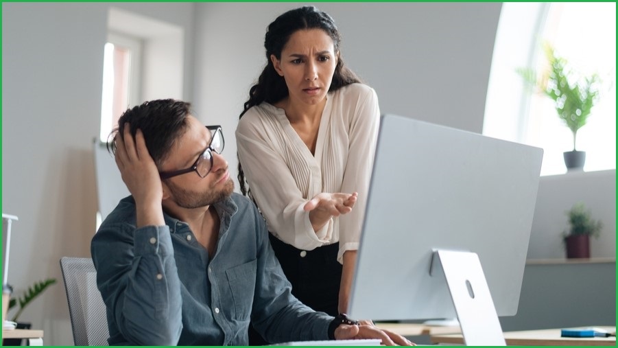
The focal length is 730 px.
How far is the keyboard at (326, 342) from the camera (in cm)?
110.8
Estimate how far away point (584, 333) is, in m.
1.936
